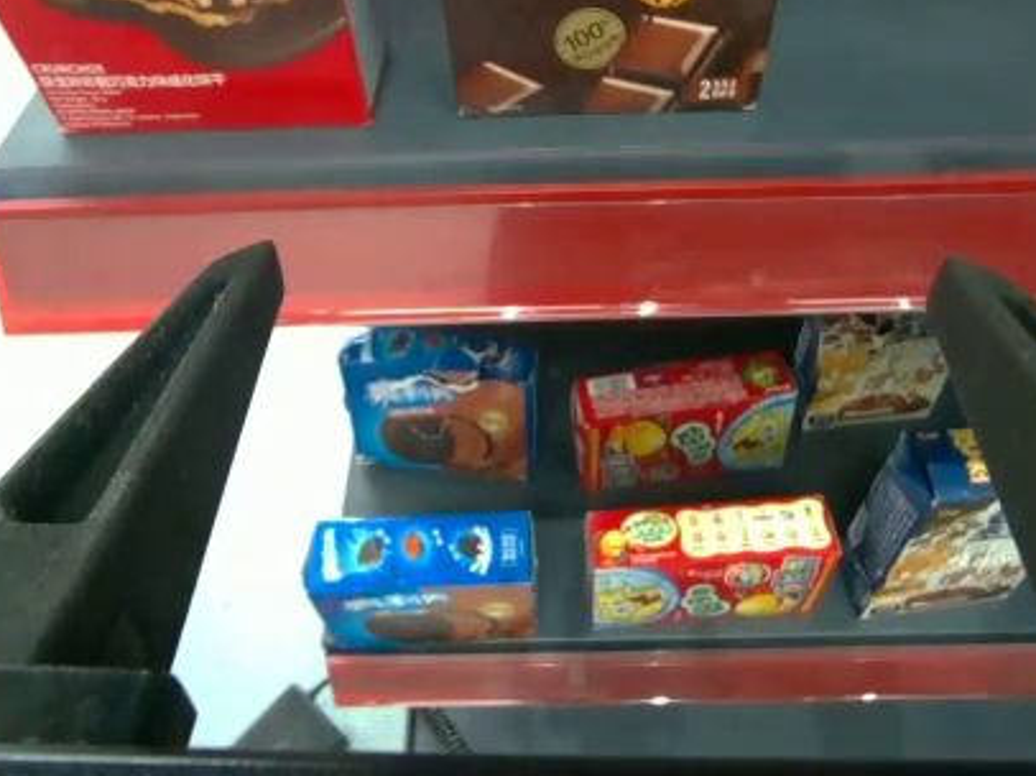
Length of the cookie box at pixel (738, 557) (longest side)? A rough figure will do. Write numbers in words.
Fifteen centimetres
